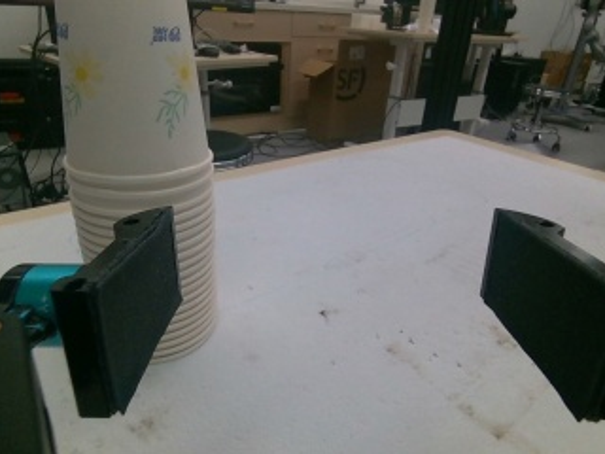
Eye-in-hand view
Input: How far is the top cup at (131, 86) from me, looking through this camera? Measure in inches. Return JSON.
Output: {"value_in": 6.6}
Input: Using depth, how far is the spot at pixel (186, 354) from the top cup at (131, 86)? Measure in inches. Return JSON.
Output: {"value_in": 5.9}
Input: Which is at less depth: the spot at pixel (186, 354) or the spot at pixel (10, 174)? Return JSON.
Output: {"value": "spot at pixel (186, 354)"}
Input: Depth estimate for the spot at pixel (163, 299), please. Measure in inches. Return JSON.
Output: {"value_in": 3.6}
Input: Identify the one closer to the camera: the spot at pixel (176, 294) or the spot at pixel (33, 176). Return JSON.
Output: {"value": "spot at pixel (176, 294)"}
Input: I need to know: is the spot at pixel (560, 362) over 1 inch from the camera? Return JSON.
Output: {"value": true}
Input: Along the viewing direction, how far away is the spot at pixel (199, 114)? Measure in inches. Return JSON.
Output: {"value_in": 7.8}
